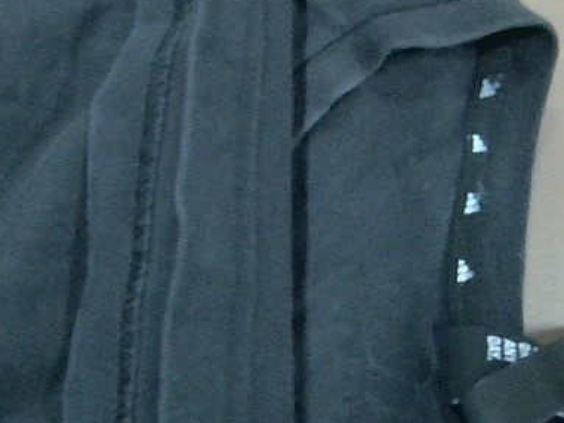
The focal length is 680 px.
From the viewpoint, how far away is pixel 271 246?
17.4 cm

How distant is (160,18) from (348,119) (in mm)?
60

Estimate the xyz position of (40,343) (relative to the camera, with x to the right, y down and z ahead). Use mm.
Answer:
(-55, 30, 156)

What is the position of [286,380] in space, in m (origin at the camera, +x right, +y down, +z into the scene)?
(0.001, 0.041, 0.163)

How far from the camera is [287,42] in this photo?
19.7 centimetres

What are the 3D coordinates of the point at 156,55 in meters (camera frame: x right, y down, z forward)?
(-0.034, -0.042, 0.185)

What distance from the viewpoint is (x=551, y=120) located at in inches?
8.87

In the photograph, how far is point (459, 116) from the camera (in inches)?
8.38

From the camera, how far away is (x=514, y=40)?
0.22 metres

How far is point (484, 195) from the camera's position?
0.20 m

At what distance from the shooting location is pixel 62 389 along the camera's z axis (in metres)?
0.16

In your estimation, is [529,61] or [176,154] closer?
[176,154]

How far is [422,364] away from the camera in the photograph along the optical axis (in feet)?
0.60

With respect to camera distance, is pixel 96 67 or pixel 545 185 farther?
pixel 545 185

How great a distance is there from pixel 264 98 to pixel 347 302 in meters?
0.06

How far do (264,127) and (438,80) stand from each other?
6.5 centimetres

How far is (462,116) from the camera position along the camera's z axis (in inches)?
8.39

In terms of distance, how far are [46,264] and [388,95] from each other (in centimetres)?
11.1

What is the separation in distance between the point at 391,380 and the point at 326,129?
7.3cm

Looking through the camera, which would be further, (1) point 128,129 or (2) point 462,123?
(2) point 462,123
